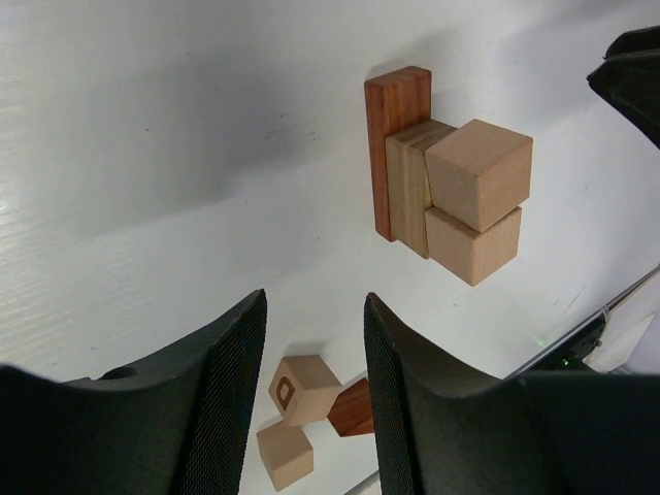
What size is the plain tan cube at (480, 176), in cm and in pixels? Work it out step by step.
Actual size ≈ 4.5 cm
Edges: (426, 158), (529, 192)
Size in pixels = sqrt((529 - 426)^2 + (192 - 158)^2) = 108 px
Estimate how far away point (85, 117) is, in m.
0.138
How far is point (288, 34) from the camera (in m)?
0.160
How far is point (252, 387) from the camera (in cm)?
12.8
